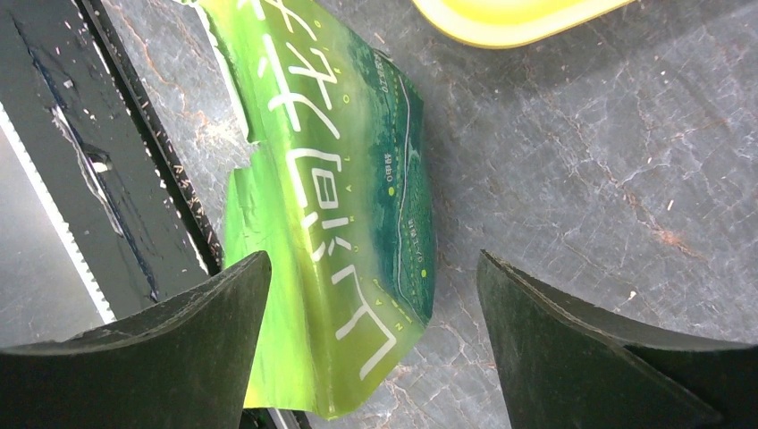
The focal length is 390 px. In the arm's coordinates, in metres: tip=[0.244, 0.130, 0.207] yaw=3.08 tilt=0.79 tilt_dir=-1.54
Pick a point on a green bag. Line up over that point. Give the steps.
Green bag: pixel (330, 201)
Spot straight below the gripper: (380, 244)
Error right in the image: about -0.017 m
Error up in the image: about 0.023 m
Image right, in the arm's axes = (cos(yaw), sin(yaw)) = (cos(3.08), sin(3.08)) = (-0.998, 0.062)
Image up, in the arm's axes = (-sin(yaw), cos(yaw)) = (-0.062, -0.998)
Move = error right * image right + error up * image up = -0.017 * (-0.998, 0.062) + 0.023 * (-0.062, -0.998) = (0.016, -0.024) m
Goal = tip + move = (0.244, 0.130) + (0.016, -0.024) = (0.260, 0.106) m
Length of the move = sqrt(0.016^2 + (-0.024)^2) = 0.029 m
Lined up to begin with (within 0.02 m)? 0.029 >= 0.02, so no
